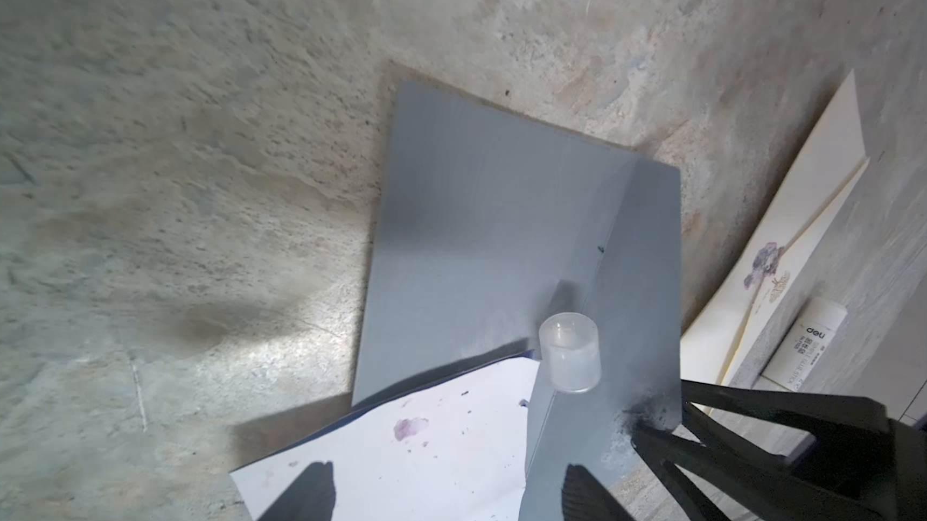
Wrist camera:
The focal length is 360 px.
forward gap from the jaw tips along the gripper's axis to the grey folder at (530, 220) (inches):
3.1
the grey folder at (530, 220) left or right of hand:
right
